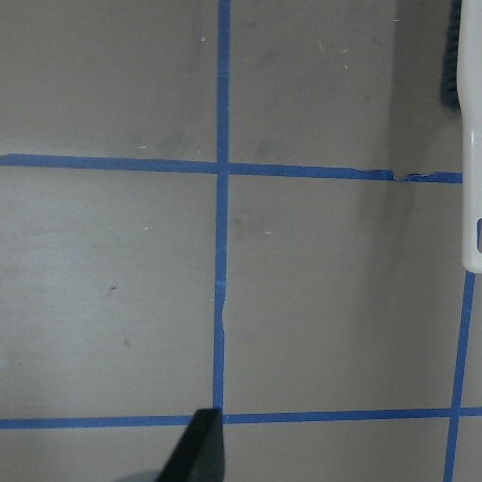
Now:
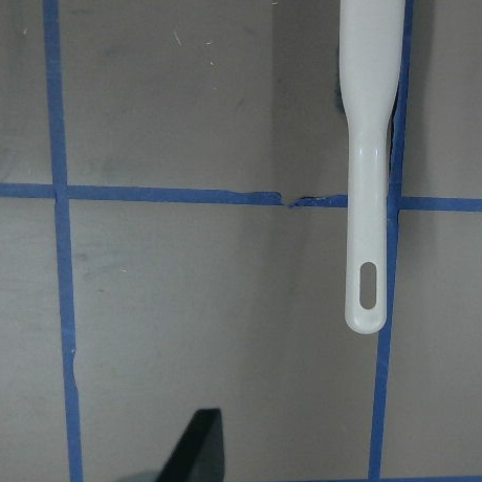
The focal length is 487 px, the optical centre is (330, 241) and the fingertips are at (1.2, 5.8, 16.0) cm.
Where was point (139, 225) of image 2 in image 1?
[282, 196]
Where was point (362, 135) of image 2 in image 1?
[474, 122]
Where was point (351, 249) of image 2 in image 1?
[469, 208]
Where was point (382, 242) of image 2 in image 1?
out of view
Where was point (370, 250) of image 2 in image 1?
out of view
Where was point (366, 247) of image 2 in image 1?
[481, 207]
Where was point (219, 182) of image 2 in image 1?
[346, 162]
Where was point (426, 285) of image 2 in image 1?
out of view
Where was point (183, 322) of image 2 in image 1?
[312, 275]
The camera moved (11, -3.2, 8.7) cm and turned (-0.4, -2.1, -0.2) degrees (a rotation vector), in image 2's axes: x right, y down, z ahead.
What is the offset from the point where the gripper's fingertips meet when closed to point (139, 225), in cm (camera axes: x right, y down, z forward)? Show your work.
Match in image 1: (282, 196)
Lens distortion: small
With the camera's turn undone = (282, 196) rotated by (0.4, 2.1, 0.2) degrees = (300, 193)
Disparity in x = 300 - 139 = 161 px
Pixels from centre = 300 - 330 = -30 px
Depth = (focal length · move right - pixels from centre · move ahead) / disparity = (487 · 11 - (-30) · 8.7) / 161 = (5357 - (-261)) / 161 = 5618 / 161 = 34.9 cm
Right of the camera = (x - centre x) · depth / focal length = (139 - 330) · 34.9 / 487 = -13.7 cm
Down from the camera = (y - centre y) · depth / focal length = (225 - 241) · 34.9 / 487 = -1.1 cm
Offset = (right, down, depth) - fingertips = (-13.7, -1.1, 34.9) - (1.2, 5.8, 16.0) = (-14.9, -6.9, 18.9) cm
Between the fingers? no
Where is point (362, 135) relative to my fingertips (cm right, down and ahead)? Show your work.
Match in image 1: (474, 122)
Lens distortion: small
With the camera's turn undone = (474, 122) rotated by (0.4, 2.1, 0.2) degrees = (494, 118)
Disparity in x = 494 - 362 = 132 px
Pixels from centre = 494 - 330 = 164 px
Depth = (focal length · move right - pixels from centre · move ahead) / disparity = (487 · 11 - 164 · 8.7) / 132 = (5357 - 1426.8) / 132 = 3930.2 / 132 = 29.8 cm
Right of the camera = (x - centre x) · depth / focal length = (362 - 330) · 29.8 / 487 = 2.0 cm
Down from the camera = (y - centre y) · depth / focal length = (135 - 241) · 29.8 / 487 = -6.5 cm
Offset = (right, down, depth) - fingertips = (2.0, -6.5, 29.8) - (1.2, 5.8, 16.0) = (0.8, -12.3, 13.8) cm
Between the fingers? no
